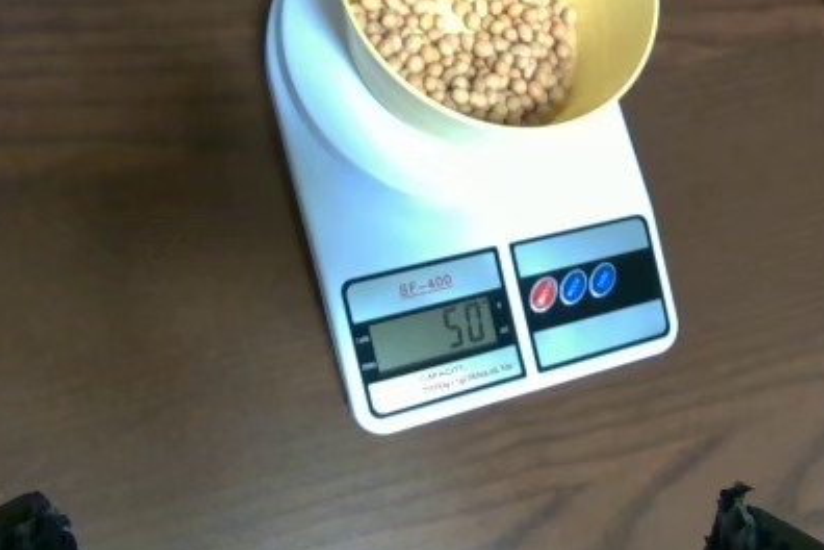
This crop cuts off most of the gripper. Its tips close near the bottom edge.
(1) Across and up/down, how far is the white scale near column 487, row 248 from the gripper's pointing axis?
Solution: 0.038 metres to the right, 0.029 metres down.
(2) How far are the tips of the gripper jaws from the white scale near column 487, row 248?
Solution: About 0.195 metres.
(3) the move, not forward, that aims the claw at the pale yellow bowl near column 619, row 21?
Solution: 0.086 metres to the right, 0.056 metres up.
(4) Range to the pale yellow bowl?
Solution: About 0.257 metres.
